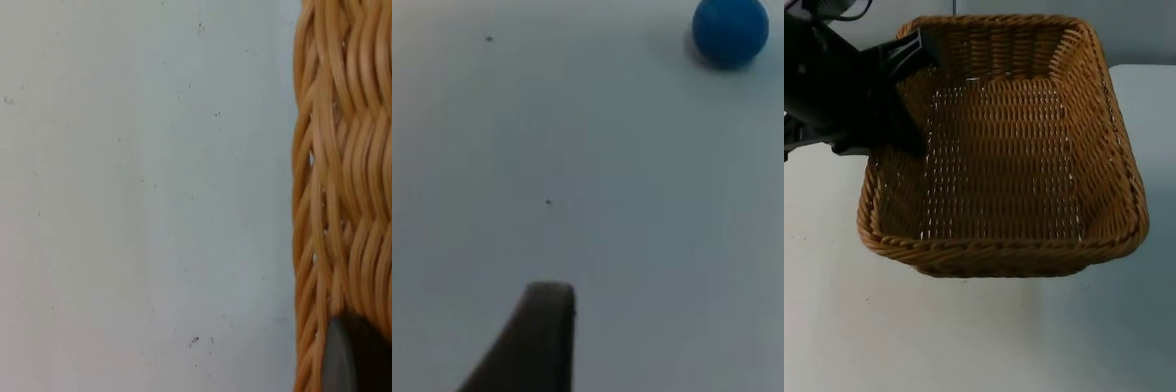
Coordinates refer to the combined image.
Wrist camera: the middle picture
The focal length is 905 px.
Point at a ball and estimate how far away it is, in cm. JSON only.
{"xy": [729, 30], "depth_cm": 48.8}
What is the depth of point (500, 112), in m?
0.480
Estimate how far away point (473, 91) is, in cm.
48.7
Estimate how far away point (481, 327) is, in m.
0.406
